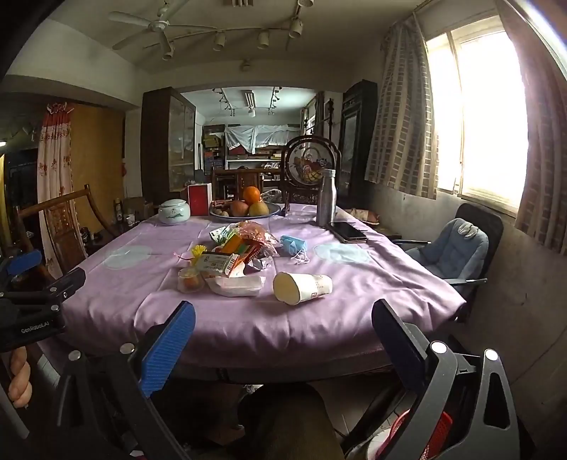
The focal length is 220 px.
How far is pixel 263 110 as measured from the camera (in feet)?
14.081

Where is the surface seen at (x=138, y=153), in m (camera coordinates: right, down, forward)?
(-1.974, -1.178, 2.265)

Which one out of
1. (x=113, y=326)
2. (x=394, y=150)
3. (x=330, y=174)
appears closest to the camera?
(x=113, y=326)

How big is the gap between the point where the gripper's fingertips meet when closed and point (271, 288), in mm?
262

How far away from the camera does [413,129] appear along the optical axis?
1.054 metres

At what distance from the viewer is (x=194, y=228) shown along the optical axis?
0.688 meters

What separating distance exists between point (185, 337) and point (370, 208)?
7.683ft

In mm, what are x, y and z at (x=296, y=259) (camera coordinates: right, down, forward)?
(23, 41, 493)

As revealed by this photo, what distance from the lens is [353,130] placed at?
225.7 centimetres

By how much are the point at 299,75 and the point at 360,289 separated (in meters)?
2.846

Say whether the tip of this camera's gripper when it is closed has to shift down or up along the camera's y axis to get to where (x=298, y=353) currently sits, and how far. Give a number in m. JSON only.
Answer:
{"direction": "down", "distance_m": 0.117}

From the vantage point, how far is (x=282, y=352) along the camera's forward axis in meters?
0.270

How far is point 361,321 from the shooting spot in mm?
306

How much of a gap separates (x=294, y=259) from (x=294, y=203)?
0.516 m

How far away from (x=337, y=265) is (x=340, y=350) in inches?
8.83

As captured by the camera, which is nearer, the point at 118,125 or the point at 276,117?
the point at 118,125

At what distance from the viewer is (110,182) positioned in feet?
6.357

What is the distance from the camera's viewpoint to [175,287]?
1.262 ft

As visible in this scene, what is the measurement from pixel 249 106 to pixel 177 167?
7.623ft

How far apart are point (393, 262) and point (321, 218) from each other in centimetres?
29.7

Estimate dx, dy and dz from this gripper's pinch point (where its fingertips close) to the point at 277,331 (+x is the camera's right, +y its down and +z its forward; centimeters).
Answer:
(-1.3, 9.1, 16.2)

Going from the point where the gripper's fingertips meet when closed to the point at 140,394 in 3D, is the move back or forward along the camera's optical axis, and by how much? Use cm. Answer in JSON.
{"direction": "back", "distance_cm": 8.5}

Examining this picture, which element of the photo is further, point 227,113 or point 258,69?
point 227,113

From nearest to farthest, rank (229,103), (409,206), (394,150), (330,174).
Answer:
(330,174) < (394,150) < (409,206) < (229,103)

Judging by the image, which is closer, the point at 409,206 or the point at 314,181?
the point at 314,181

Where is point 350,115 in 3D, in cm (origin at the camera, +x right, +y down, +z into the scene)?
(79.1, -153.5, 228.8)

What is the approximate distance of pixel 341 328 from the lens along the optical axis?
29.6 cm
